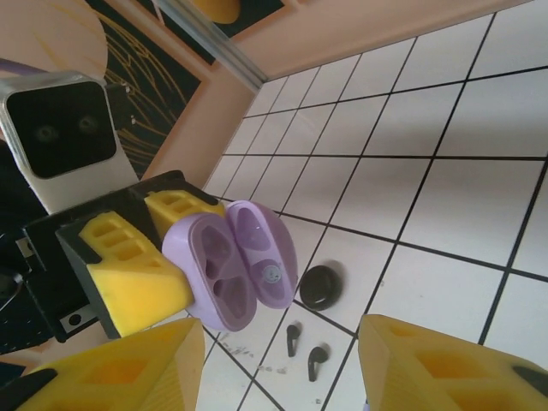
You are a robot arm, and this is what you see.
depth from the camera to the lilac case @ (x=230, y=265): 13.2 cm
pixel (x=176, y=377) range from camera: 7.1 cm
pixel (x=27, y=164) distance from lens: 15.0 cm
